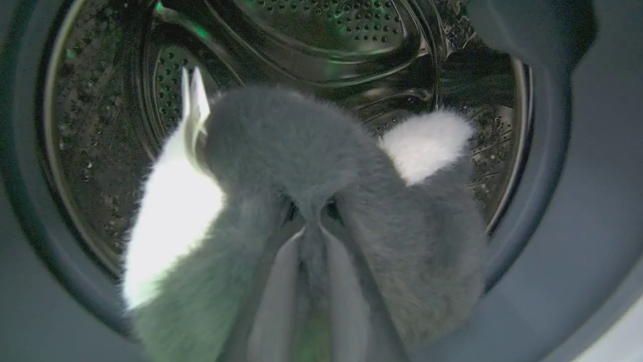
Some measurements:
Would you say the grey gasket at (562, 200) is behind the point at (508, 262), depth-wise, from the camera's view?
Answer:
no
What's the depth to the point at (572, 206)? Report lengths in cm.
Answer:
12.3
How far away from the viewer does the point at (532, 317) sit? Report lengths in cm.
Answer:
13.7
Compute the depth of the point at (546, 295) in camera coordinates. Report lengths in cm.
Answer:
13.3
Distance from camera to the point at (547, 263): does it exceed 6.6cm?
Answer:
yes
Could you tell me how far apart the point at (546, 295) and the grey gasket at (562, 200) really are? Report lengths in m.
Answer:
0.055
